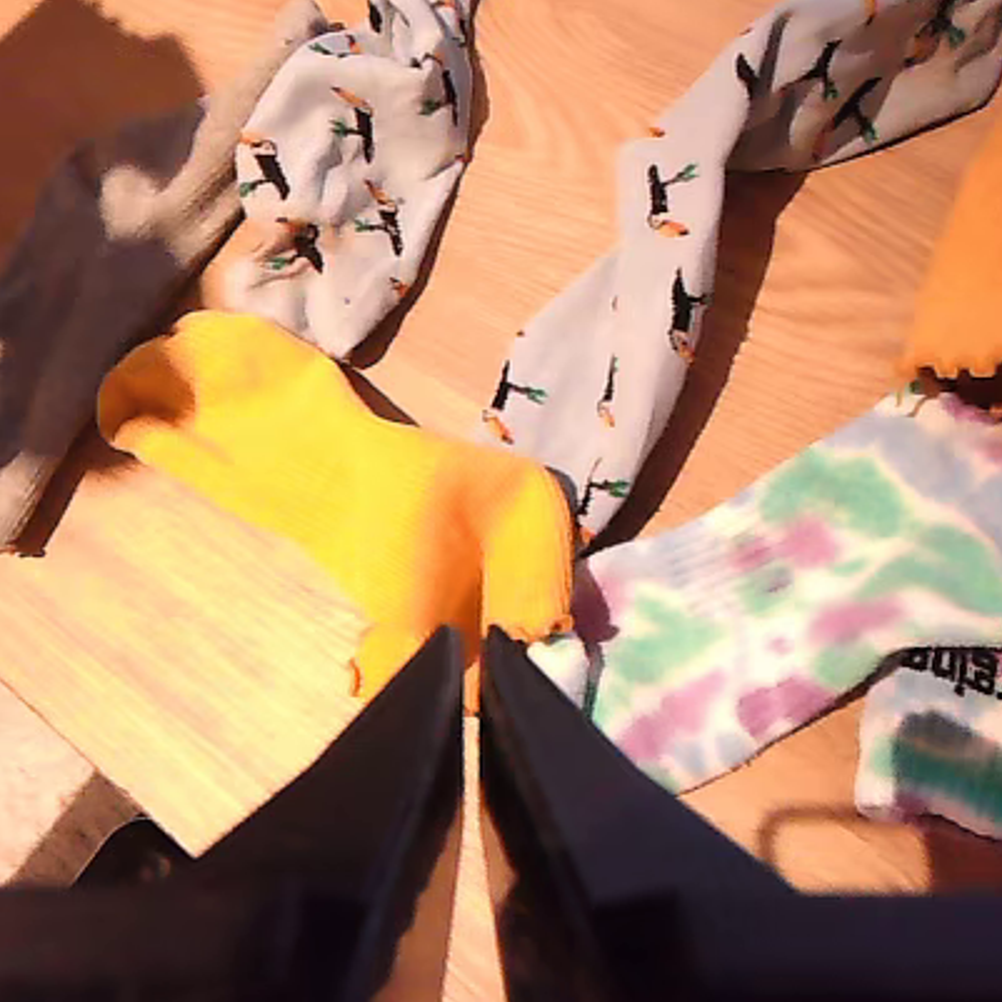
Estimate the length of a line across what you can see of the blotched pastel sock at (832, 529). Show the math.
Real size: about 7.0 cm
Opposite edges: (799, 452), (887, 657)
Apparent size = sqrt((887 - 799)^2 + (657 - 452)^2) = 223 px
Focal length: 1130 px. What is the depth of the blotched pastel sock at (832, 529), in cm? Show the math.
Depth = focal length * real size / apparent size = 1130 * 7.0 / 223 = 35.5 cm
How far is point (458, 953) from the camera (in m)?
0.34
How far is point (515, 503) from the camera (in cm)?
35.1
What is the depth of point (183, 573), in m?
0.40
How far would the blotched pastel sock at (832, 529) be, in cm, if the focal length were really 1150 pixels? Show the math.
Depth = focal length * real size / apparent size = 1150 * 7.0 / 223 = 36.1 cm
